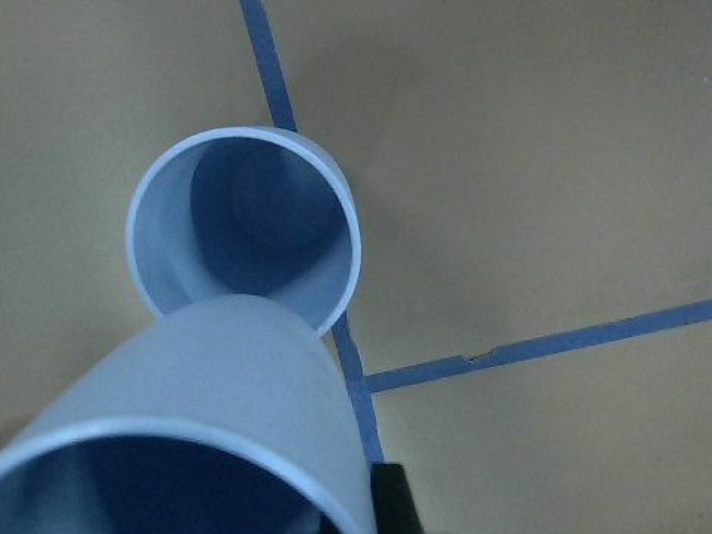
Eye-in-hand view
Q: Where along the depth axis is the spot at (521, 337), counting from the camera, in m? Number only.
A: 0.341
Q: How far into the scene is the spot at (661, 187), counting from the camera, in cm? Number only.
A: 32.0
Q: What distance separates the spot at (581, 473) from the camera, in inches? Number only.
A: 14.1
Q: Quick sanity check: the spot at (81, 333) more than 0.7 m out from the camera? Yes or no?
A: no
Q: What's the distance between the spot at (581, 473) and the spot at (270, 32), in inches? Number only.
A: 10.4
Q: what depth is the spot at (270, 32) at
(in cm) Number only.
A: 30.7
